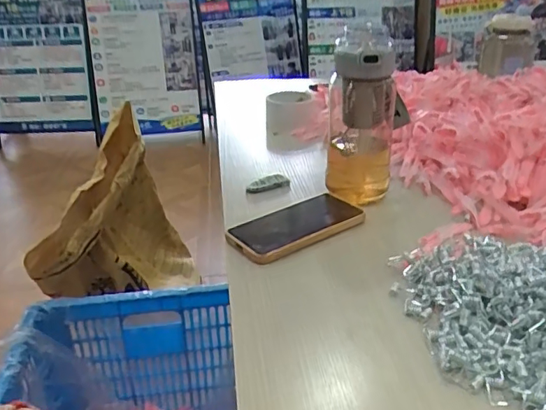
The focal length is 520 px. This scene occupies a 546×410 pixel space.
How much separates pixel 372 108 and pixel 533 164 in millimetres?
220

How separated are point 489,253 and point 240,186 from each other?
34.0cm

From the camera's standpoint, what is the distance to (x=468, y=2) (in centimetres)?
243.9

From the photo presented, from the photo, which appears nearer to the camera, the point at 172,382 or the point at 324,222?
the point at 324,222

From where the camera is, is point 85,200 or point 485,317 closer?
point 485,317

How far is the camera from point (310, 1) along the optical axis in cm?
249.2

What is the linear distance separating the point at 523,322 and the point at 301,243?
9.08 inches

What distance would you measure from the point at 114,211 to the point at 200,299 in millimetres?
397

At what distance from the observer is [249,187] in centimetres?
69.4

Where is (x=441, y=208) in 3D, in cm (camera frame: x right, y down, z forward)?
(20.5, 0.5, 62.7)

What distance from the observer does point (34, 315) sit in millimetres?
1001

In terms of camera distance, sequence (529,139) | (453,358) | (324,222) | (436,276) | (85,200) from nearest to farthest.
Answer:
(453,358) < (436,276) < (324,222) < (529,139) < (85,200)

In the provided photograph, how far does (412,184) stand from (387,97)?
0.436 feet

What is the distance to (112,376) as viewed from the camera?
108.3 centimetres

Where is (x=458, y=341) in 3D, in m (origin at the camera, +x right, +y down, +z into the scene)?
(0.150, 0.110, 0.416)

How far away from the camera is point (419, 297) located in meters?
0.471

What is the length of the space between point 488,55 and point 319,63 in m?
1.593

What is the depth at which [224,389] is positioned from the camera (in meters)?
1.180

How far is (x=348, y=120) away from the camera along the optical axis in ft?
2.053

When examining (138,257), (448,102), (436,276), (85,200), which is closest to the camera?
(436,276)

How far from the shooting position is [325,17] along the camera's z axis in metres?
2.599

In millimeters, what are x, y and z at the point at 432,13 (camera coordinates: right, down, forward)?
(775, -929, 2507)

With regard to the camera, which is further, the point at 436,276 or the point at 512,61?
the point at 512,61
